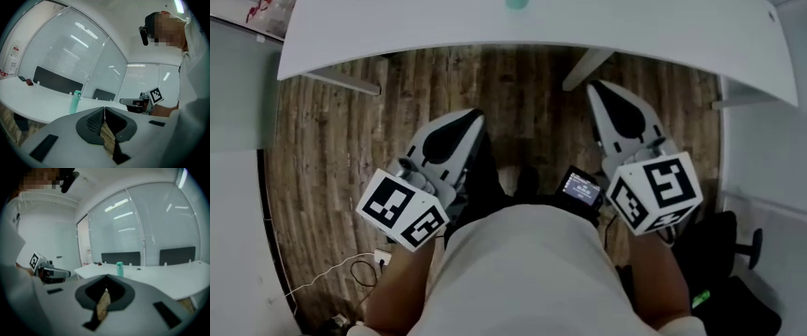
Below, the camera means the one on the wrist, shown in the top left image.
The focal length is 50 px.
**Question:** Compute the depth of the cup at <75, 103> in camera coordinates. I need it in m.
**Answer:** 0.359 m

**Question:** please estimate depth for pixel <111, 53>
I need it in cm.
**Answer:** 121.0 cm

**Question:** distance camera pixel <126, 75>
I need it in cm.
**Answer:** 178.5 cm

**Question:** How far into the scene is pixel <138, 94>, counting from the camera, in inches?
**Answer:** 51.7 in

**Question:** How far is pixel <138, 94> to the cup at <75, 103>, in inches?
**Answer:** 62.6 in

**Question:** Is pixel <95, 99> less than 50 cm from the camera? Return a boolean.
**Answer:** False

